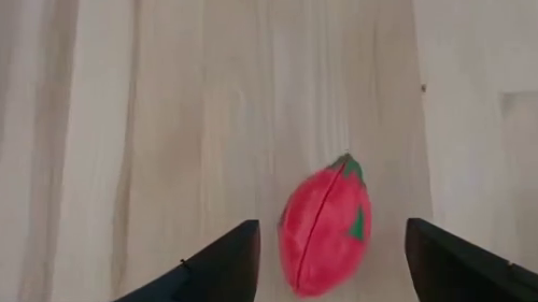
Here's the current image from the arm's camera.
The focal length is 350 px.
The red tomato is located 2.3 in from the end effector's fingertips.
